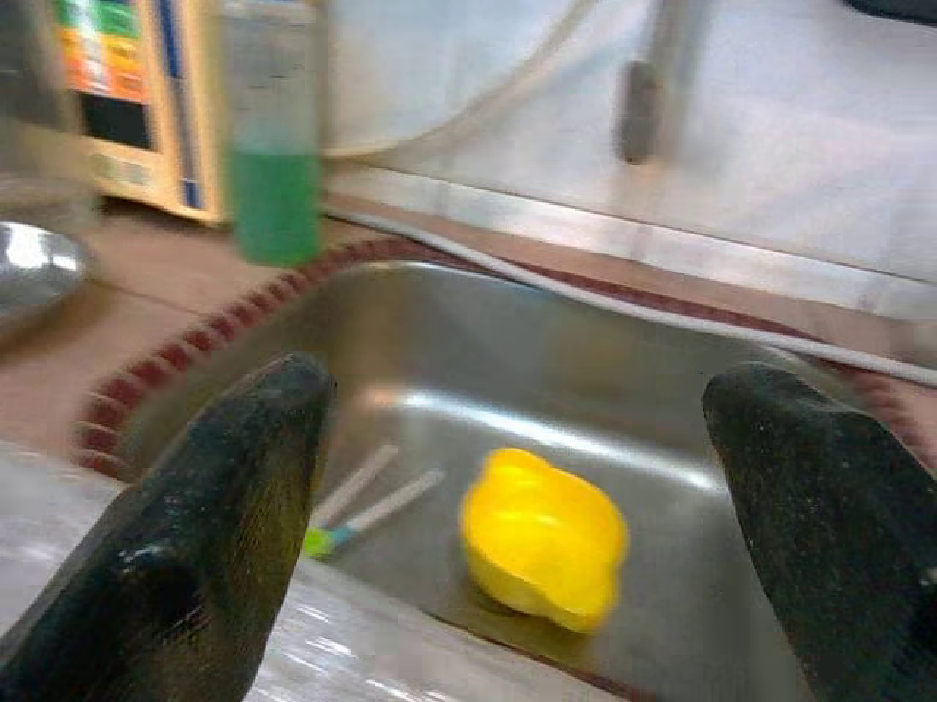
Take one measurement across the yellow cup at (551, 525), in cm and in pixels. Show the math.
Real span ≈ 10.4 cm
Edge pixels: (511, 607), (576, 476)
Span in the image = √((576 − 511)² + (607 − 476)²) = 146 px
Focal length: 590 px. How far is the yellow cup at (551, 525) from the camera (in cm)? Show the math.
Depth = focal length × real span ÷ span in the image = 590 × 10.4 ÷ 146 = 42.0 cm
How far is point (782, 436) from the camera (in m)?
0.08
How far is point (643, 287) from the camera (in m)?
0.49
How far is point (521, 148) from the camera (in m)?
0.52
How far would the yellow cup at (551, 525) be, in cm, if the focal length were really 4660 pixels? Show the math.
Depth = focal length × real span ÷ span in the image = 4660 × 10.4 ÷ 146 = 331.9 cm
